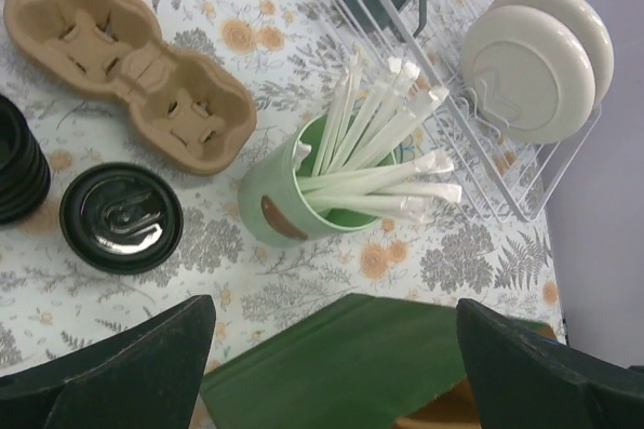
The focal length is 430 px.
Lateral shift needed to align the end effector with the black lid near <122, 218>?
16.3 cm to the left.

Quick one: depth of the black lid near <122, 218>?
32.2 cm.

